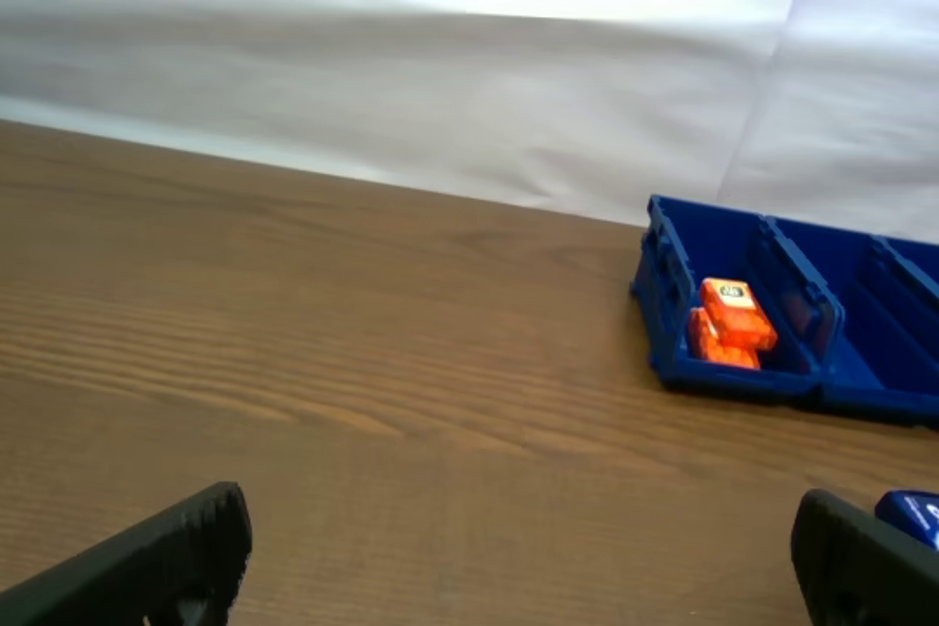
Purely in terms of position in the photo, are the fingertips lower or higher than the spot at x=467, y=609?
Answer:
higher
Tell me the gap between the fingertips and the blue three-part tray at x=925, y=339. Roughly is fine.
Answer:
423 millimetres
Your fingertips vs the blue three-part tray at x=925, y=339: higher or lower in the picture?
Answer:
lower
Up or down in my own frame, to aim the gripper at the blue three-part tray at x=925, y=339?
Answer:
down
